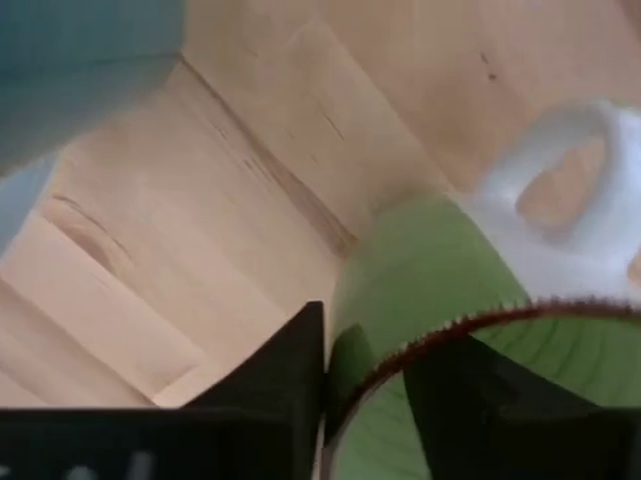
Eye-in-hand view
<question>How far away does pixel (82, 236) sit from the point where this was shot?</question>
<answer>18.2cm.</answer>
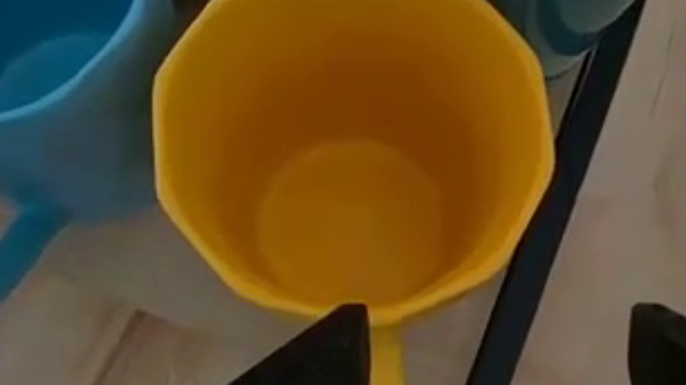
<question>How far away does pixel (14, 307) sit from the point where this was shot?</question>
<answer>39.5cm.</answer>
